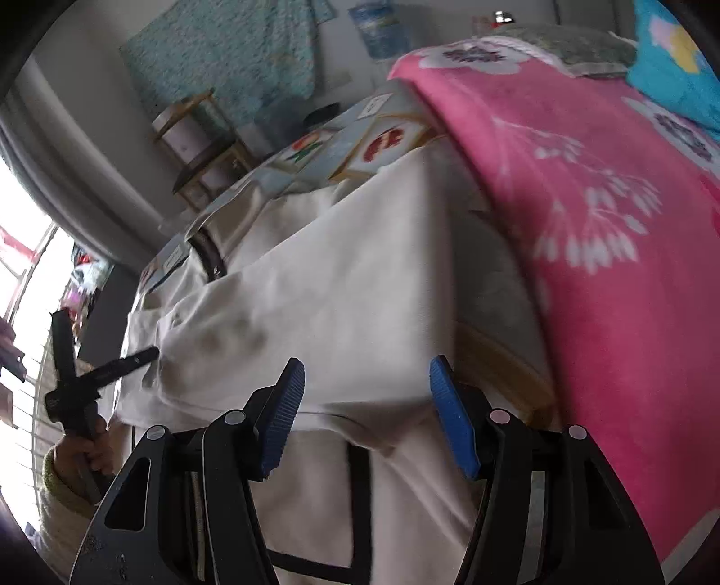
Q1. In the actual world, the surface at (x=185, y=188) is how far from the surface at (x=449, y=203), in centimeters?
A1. Roughly 130.8 cm.

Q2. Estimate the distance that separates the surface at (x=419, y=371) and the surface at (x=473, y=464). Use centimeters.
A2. Roughly 7.2 cm.

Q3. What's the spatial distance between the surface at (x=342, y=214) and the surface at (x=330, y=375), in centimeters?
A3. Roughly 11.7 cm.

